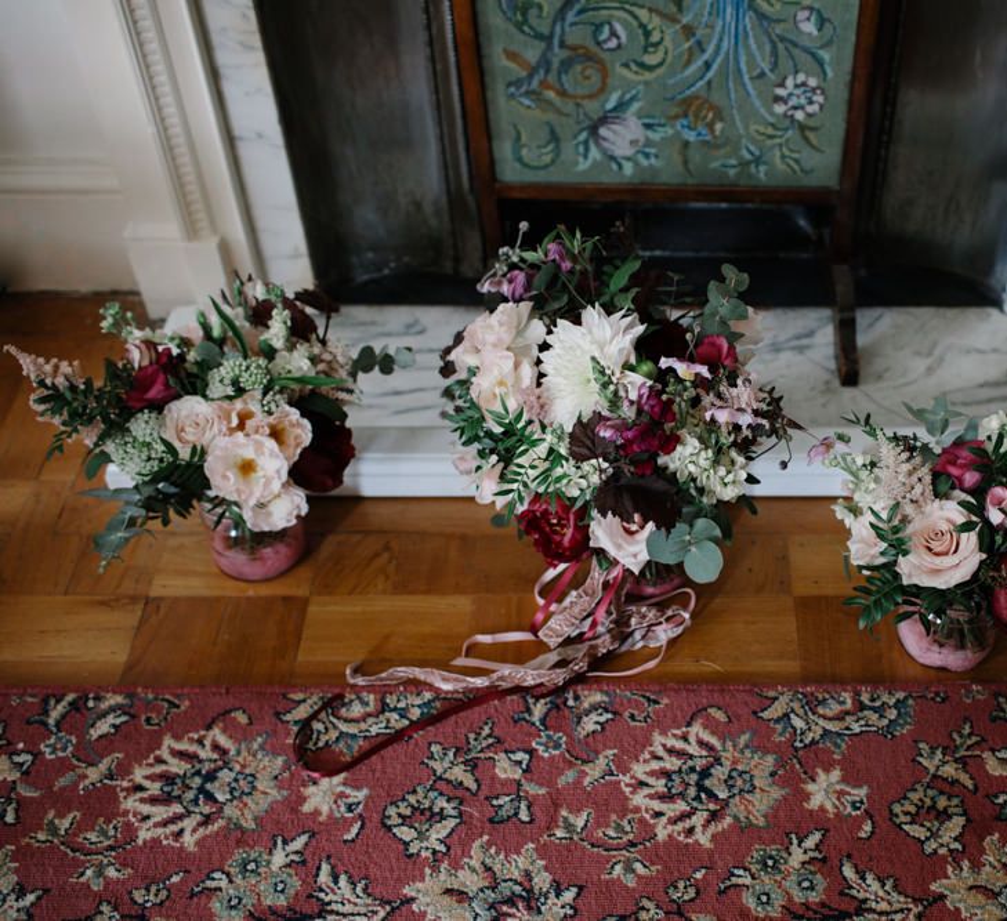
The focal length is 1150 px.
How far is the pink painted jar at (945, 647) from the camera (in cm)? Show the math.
Edges: (896, 634), (994, 643)
True size ≈ 13.2 cm
Size in the image = √((994 - 896)² + (643 - 634)²) = 98 px
Depth = focal length · true size / size in the image = 1150 · 13.2 / 98 = 154.9 cm
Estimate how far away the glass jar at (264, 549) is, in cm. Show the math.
Edges: (211, 547), (306, 547)
True size ≈ 14.1 cm
Size in the image = 306 - 211 = 95 px
Depth = focal length · true size / size in the image = 1150 · 14.1 / 95 = 170.7 cm
